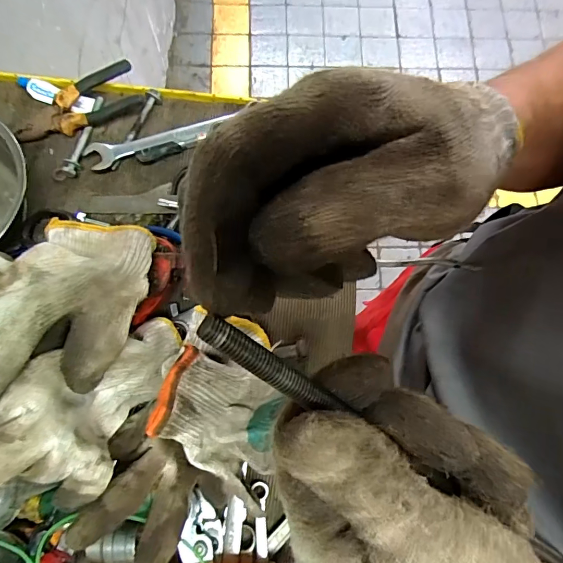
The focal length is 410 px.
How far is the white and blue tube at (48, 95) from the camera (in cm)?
46.0
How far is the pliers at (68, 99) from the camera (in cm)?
44.9
